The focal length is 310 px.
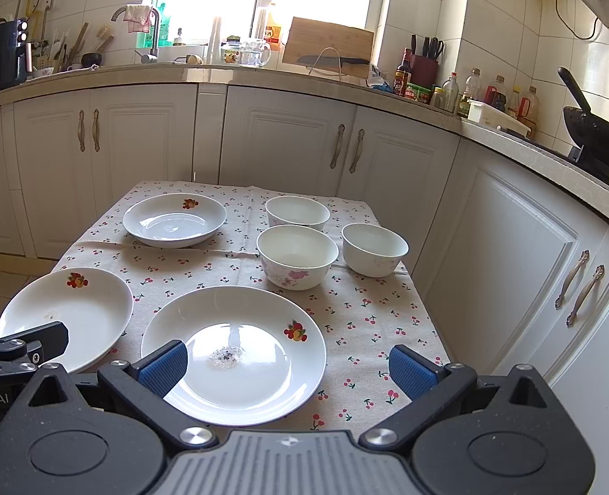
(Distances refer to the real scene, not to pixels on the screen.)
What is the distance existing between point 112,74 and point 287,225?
0.741 metres

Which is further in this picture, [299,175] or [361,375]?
[299,175]

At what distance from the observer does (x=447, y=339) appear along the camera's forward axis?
2.963ft

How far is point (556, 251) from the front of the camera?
525 mm

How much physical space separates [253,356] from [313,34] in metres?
1.279

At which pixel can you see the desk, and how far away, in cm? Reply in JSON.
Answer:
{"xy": [359, 321], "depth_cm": 38.8}

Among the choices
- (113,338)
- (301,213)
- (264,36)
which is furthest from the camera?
(264,36)

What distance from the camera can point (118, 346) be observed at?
0.932 feet

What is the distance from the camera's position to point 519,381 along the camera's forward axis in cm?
7.0

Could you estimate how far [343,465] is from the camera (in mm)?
45

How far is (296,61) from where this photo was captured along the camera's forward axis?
1110 millimetres

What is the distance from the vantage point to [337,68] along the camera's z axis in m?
1.120

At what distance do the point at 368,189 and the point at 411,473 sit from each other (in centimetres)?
100.0

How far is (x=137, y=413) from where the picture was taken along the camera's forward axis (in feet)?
0.189

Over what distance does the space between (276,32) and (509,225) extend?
1.163 meters

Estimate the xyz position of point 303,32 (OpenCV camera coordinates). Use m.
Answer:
(0.006, -0.900, 1.088)

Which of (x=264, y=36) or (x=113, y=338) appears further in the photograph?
(x=264, y=36)

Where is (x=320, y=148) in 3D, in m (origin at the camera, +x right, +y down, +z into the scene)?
(0.051, -0.303, 0.923)
